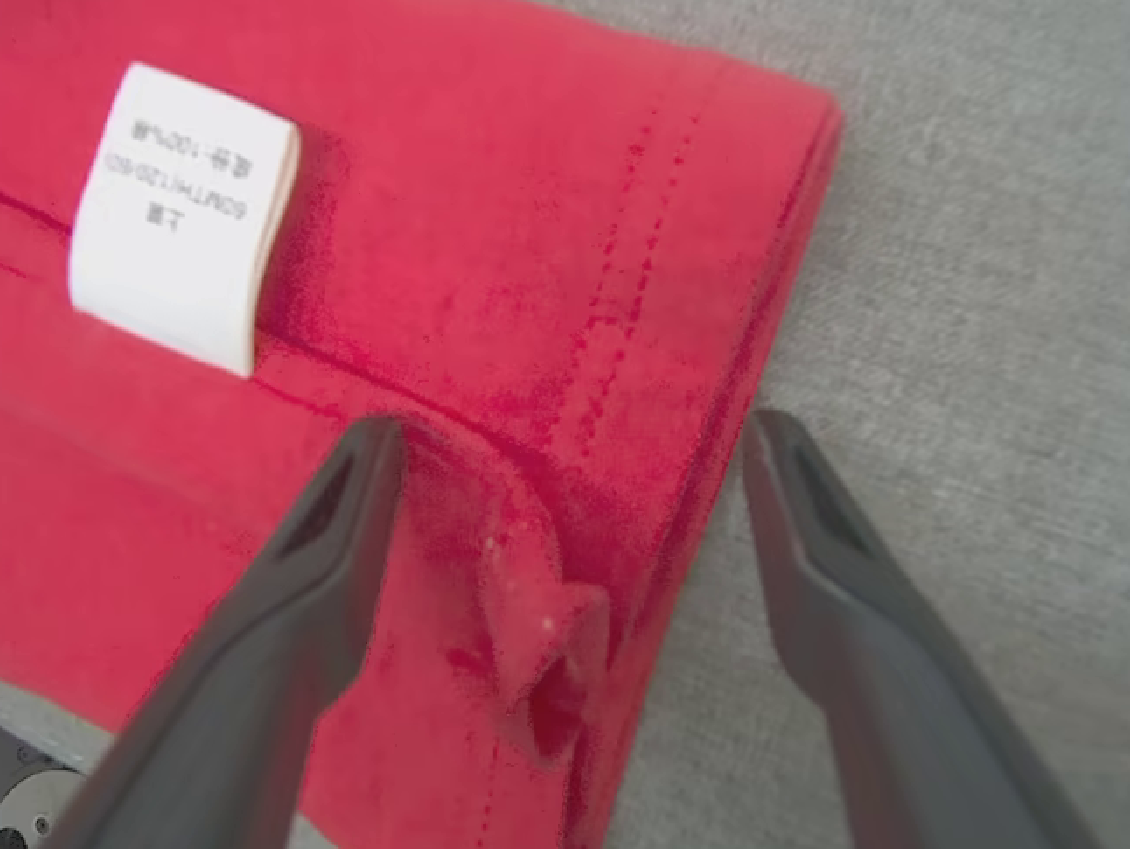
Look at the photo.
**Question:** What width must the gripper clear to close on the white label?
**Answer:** 0.024 m

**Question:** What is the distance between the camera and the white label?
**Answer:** 0.100 m

